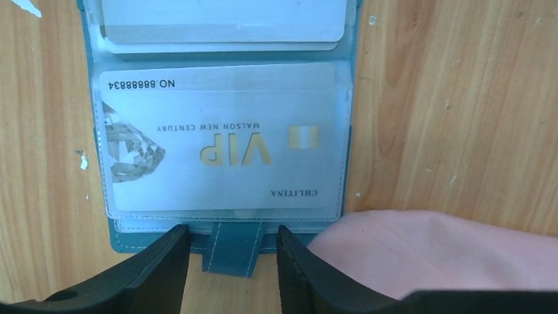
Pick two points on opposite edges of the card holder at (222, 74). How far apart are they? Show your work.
Physical size ≈ 9.7 cm
Edges: (95, 137), (349, 137)
Size in pixels = 349 - 95 = 254 px
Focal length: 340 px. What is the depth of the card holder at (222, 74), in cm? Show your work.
Distance from the camera = focal length × physical size / size in pixels = 340 × 9.7 / 254 = 13.0 cm
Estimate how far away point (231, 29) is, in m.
0.119
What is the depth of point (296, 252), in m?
0.107
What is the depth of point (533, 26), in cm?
12.7
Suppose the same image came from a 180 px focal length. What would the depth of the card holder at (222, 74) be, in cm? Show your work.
Distance from the camera = focal length × physical size / size in pixels = 180 × 9.7 / 254 = 6.9 cm
